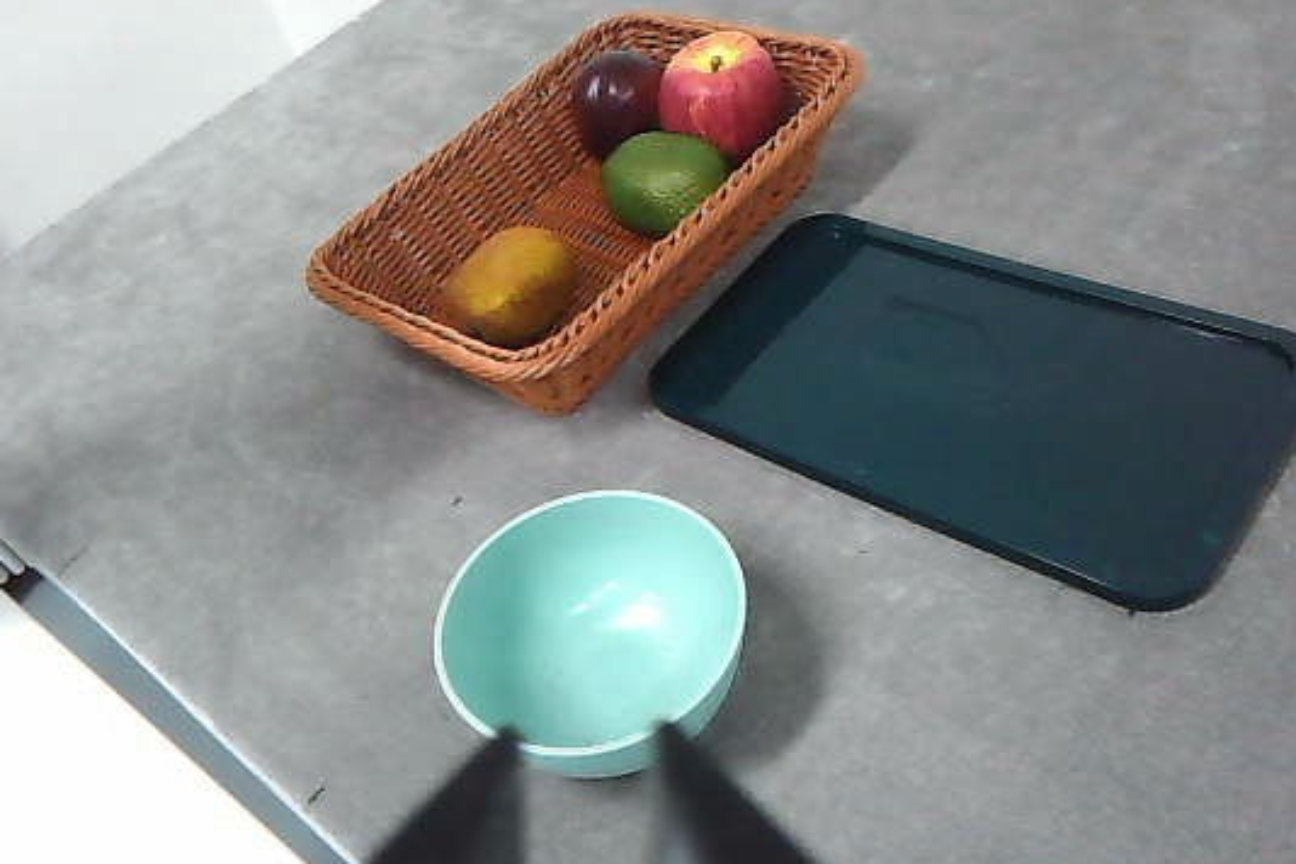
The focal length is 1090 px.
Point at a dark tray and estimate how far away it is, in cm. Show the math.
Location: (1093, 433)
Opposite edges: (741, 278), (1262, 491)
Apparent span = sqrt((1262 - 741)^2 + (491 - 278)^2) = 563 px
True span ≈ 26.5 cm
Depth = focal length * true span / apparent span = 1090 * 26.5 / 563 = 51.3 cm
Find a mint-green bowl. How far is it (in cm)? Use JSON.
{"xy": [593, 622], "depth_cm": 45.1}
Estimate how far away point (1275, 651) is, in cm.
39.5
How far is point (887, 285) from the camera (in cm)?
56.2
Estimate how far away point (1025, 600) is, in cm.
43.2
